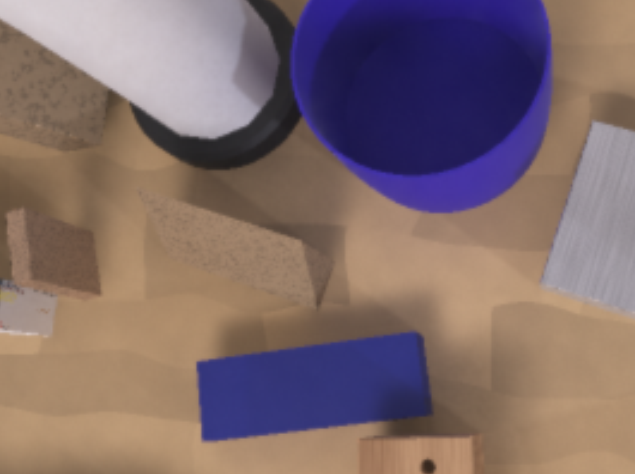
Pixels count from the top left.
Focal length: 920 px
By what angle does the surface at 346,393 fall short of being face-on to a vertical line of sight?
~0°

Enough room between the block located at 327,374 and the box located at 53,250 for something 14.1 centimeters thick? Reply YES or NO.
NO

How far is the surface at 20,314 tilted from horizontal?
~90°

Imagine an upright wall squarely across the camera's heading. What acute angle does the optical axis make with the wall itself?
~19°

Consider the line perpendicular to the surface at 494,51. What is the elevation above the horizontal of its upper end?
~90°

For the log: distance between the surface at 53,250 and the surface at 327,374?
~13.7 centimeters

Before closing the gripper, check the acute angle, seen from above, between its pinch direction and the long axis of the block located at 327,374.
~4°

